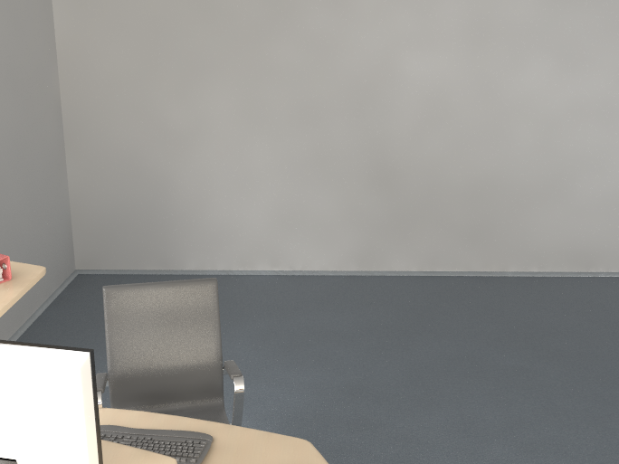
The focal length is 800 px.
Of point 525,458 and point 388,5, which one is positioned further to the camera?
point 388,5

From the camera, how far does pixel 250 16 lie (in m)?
6.19

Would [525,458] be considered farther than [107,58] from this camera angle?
No

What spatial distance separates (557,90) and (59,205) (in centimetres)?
404

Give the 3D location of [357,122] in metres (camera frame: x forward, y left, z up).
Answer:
(6.39, -0.39, 0.87)

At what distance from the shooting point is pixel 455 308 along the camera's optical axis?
19.6ft

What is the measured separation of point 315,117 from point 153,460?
430 centimetres

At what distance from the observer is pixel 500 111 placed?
6331 mm

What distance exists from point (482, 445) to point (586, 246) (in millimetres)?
3009

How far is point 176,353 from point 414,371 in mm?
1984

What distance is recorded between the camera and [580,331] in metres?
5.56

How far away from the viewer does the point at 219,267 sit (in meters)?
6.77

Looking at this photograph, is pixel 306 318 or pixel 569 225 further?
pixel 569 225

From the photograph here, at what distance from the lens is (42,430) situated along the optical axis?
2239 mm

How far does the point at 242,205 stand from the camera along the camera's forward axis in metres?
6.61

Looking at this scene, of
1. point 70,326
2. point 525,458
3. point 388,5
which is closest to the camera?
point 525,458

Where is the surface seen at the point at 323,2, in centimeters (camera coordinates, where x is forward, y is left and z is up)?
(614, -11, 176)

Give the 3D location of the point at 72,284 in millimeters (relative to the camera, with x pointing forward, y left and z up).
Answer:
(6547, 1908, -423)

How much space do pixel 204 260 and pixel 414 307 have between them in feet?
6.07

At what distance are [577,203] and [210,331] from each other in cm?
406

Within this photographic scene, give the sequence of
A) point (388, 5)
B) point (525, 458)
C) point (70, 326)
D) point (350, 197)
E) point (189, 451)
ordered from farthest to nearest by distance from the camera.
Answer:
point (350, 197)
point (388, 5)
point (70, 326)
point (525, 458)
point (189, 451)

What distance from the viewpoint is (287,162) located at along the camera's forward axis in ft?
21.3

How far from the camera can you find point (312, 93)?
6.34 m
